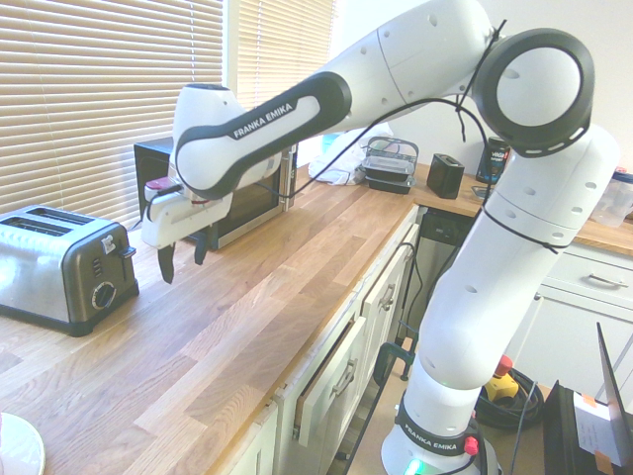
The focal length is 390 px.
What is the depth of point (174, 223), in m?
0.629
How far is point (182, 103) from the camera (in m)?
0.572
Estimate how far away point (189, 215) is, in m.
0.660
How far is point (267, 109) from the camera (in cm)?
45.8
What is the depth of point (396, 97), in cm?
45.5
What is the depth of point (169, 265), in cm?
67.8
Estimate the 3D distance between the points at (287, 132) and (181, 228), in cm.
29.3
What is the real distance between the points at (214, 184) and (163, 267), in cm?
26.3
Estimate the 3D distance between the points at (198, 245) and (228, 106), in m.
0.301
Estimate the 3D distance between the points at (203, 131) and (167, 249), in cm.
25.2
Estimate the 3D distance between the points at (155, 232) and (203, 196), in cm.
13.3
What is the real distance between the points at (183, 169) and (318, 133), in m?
0.183
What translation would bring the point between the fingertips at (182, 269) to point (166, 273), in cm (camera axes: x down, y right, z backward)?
0.3, -1.0, 5.3
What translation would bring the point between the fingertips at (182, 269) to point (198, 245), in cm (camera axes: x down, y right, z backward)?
-4.5, 2.5, -1.8
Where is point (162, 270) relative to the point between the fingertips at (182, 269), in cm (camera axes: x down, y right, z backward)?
-0.3, -1.7, 5.2
